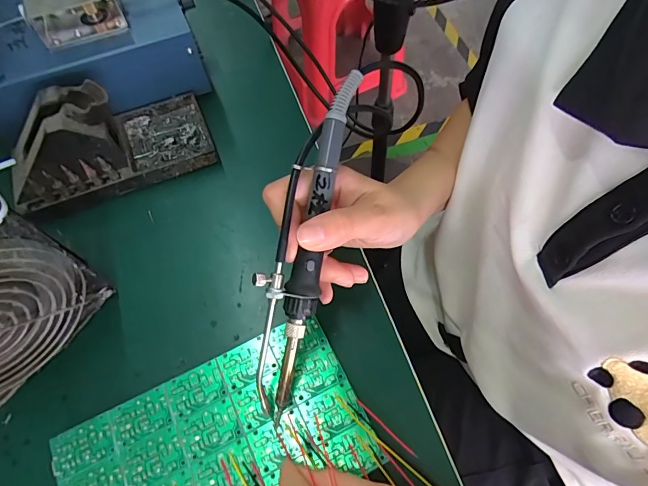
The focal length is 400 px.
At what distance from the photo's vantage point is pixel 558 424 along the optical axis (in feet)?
0.89

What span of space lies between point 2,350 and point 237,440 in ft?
0.49

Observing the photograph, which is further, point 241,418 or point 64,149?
point 64,149

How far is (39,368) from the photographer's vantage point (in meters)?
0.27

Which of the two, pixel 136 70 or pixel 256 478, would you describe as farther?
pixel 136 70

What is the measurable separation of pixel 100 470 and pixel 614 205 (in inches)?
12.33

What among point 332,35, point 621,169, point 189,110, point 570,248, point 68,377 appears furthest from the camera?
point 332,35

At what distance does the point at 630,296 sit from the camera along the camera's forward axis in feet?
0.66

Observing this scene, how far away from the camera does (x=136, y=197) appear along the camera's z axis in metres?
0.34

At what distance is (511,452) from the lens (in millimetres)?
351

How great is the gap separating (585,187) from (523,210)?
4.0 centimetres

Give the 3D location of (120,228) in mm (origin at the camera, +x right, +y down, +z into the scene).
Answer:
(-162, -12, 324)

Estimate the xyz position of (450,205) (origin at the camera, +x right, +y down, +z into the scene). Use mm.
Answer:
(105, -31, 335)

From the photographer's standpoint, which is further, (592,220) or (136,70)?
(136,70)

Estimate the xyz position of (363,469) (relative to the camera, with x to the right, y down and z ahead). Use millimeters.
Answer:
(23, 131, 234)

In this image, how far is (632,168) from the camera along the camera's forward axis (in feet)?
0.63

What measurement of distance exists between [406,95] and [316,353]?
1.30m

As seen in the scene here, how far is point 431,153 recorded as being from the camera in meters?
0.35

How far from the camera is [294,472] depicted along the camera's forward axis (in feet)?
0.70

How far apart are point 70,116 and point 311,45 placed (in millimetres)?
996

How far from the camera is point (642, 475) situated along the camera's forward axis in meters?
0.23

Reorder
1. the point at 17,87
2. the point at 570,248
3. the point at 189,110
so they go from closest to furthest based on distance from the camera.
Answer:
the point at 570,248
the point at 17,87
the point at 189,110

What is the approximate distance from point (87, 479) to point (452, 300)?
30.3 centimetres
